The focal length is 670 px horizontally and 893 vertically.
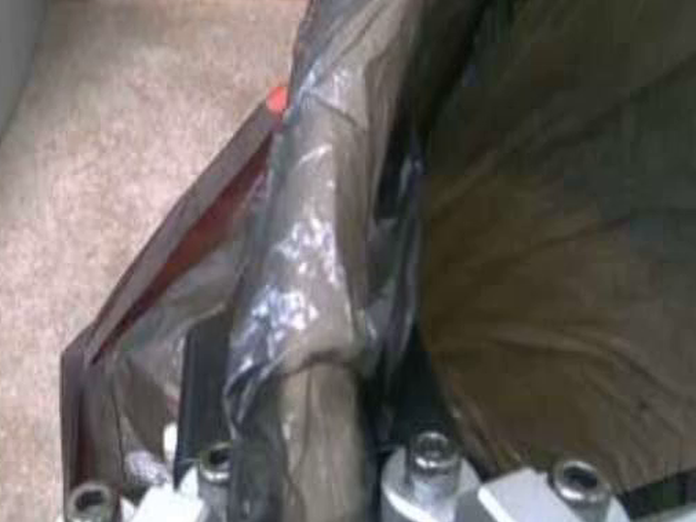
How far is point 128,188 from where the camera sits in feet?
2.338

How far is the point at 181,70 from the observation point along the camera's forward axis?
33.46 inches

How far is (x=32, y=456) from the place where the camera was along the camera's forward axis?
51.3 cm

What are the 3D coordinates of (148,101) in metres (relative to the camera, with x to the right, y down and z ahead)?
(-0.244, -0.147, 0.807)

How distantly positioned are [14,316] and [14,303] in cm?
1.3

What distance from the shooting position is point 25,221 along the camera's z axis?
674 millimetres

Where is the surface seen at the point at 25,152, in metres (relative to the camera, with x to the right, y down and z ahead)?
(-0.373, -0.096, 0.745)

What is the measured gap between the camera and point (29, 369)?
563mm

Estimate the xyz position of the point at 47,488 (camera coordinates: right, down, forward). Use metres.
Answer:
(-0.232, 0.132, 0.497)

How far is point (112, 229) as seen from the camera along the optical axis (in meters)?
0.672

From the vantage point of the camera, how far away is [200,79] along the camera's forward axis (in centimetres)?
83.7

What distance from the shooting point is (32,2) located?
2.711 feet

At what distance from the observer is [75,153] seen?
2.443ft
